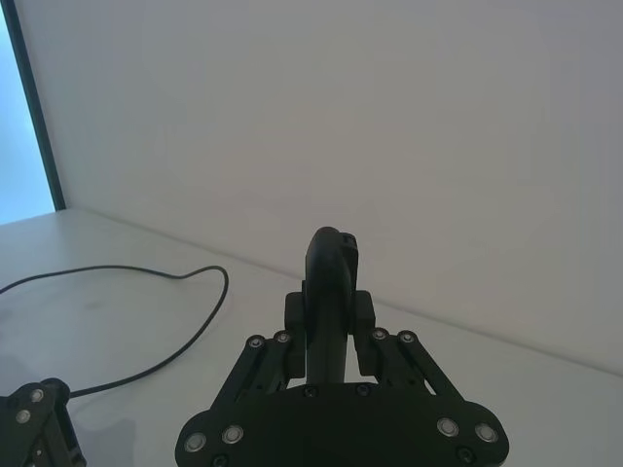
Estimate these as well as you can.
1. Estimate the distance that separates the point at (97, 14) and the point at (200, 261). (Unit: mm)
Approximately 420 mm.
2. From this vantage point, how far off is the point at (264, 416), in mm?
Approximately 105 mm.
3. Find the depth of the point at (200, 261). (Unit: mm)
Approximately 606 mm.
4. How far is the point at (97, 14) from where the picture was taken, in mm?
Approximately 594 mm.
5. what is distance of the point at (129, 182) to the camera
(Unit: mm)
Approximately 723 mm.
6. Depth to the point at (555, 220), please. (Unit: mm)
Approximately 385 mm.
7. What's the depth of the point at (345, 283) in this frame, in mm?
Approximately 154 mm.
